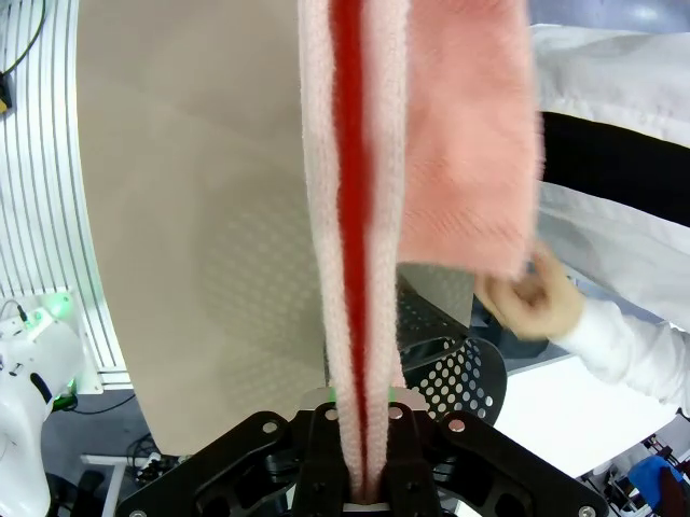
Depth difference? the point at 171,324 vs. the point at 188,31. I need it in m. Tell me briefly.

Approximately 0.131 m.

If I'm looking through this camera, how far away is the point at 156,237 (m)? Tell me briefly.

About 0.502 m.

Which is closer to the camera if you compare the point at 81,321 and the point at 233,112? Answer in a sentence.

The point at 233,112 is closer.

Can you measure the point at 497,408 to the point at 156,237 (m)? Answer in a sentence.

I'd say 0.537 m.

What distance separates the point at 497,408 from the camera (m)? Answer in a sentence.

The depth is 0.499 m.

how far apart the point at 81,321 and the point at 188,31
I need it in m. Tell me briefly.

~0.571 m

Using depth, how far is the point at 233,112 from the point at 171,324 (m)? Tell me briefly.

Roughly 0.323 m in a straight line.

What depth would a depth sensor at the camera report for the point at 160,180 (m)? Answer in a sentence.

I'd say 0.477 m.

